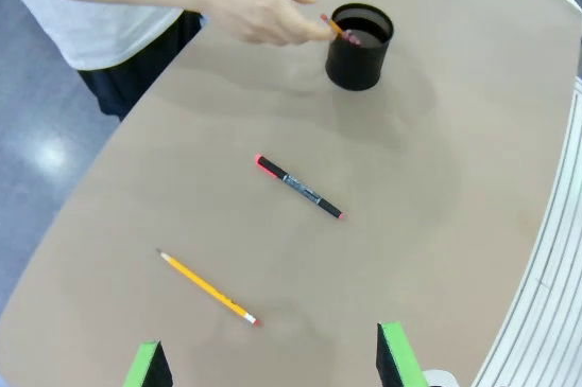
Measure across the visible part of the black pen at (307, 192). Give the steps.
Real span ≈ 13.5 cm
Endpoints: (256, 158), (343, 216)
Span in the image = √((343 - 256)² + (216 - 158)²) = 105 px
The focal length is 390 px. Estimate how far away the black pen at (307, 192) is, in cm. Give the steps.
Depth = focal length · real span / span in the image = 390 · 13.5 / 105 = 50.1 cm
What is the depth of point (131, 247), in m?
0.49
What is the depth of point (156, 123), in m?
0.53
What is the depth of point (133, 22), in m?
0.61
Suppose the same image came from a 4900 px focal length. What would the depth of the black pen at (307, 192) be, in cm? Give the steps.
Depth = focal length · real span / span in the image = 4900 · 13.5 / 105 = 630.0 cm
